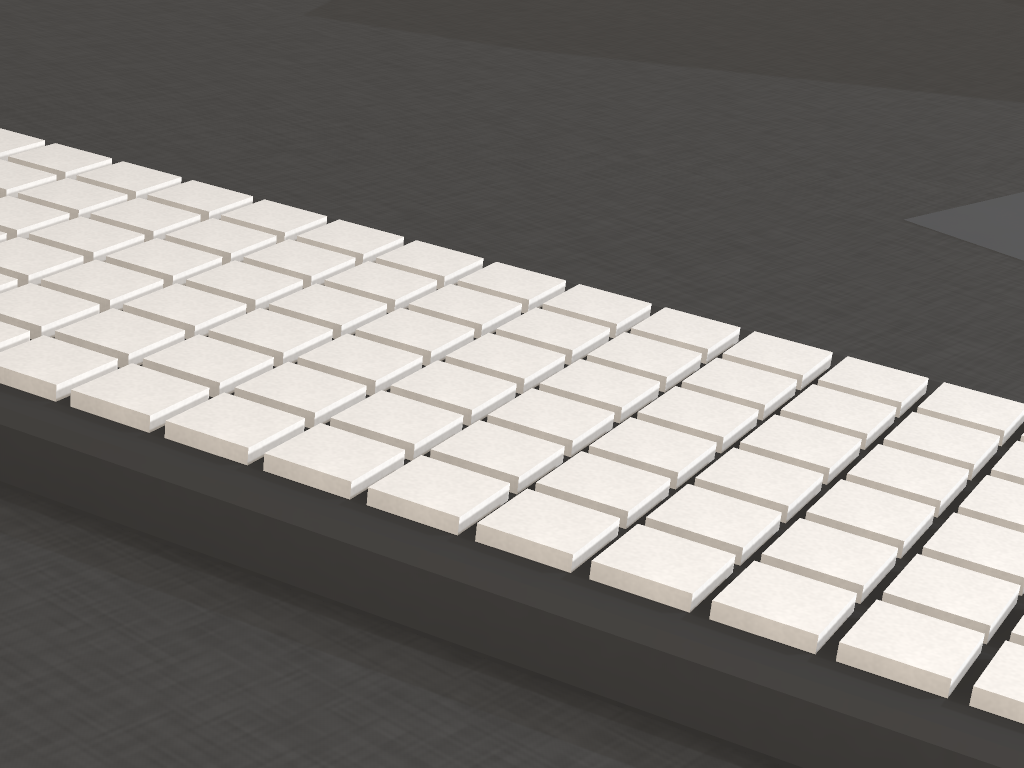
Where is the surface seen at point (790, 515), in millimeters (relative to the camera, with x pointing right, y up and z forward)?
(44, -21, 328)

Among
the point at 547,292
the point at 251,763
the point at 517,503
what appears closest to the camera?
the point at 251,763

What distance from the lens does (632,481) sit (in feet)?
1.077

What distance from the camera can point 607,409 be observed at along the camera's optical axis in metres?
0.358

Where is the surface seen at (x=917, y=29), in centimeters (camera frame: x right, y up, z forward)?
(15.6, 13.6, 79.9)

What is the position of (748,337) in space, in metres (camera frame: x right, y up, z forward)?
(0.045, 0.009, 0.397)

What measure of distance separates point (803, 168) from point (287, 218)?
7.87 inches

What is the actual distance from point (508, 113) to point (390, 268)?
0.674 feet

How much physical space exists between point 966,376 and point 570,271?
94mm

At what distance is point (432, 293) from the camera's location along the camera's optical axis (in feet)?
1.318

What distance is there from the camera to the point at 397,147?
0.562 m

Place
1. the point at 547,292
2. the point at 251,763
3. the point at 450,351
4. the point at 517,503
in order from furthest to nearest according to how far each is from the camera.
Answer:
the point at 547,292
the point at 450,351
the point at 517,503
the point at 251,763

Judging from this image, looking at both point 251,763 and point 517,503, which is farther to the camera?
point 517,503

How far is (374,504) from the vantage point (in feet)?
1.037

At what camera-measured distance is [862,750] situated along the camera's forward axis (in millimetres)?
277

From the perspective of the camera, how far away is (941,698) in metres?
0.279

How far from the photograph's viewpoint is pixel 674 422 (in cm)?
35.3

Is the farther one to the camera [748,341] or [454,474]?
[748,341]

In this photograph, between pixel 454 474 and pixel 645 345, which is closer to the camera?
pixel 454 474

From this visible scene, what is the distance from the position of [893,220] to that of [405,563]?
277 mm

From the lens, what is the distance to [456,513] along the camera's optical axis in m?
0.310

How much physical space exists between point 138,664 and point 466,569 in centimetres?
4.8

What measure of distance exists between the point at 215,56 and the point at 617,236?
18.6 cm
